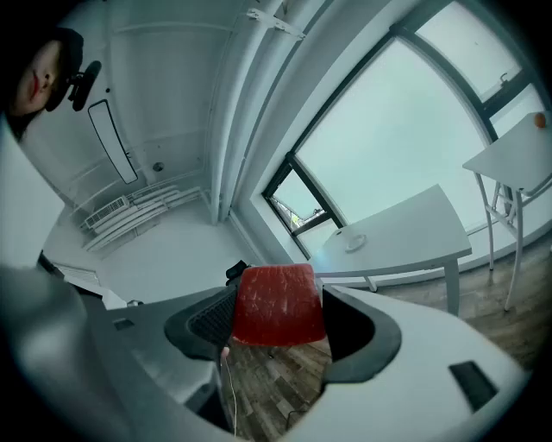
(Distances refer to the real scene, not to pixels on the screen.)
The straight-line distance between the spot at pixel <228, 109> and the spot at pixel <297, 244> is 199 centimeters.
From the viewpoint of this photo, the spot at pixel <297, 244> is 216 centimeters away.
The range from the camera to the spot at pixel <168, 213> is 231 centimeters.
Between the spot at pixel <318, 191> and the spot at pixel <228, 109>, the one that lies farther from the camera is the spot at pixel <318, 191>.
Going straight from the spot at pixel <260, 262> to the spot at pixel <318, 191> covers 175 centimeters.
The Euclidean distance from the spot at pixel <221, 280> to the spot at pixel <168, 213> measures 181 centimeters.
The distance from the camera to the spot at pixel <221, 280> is 238 centimeters.
